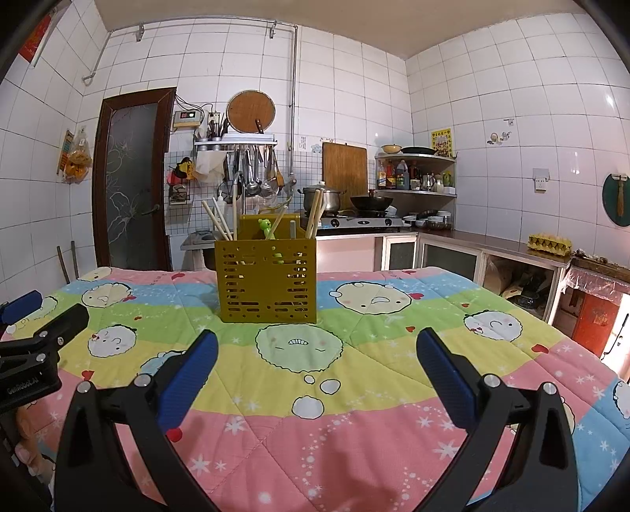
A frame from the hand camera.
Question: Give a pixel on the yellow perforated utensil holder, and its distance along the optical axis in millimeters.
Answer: [267, 278], 355 mm

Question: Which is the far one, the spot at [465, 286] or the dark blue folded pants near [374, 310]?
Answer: I'd need a view that shows the dark blue folded pants, and this one doesn't.

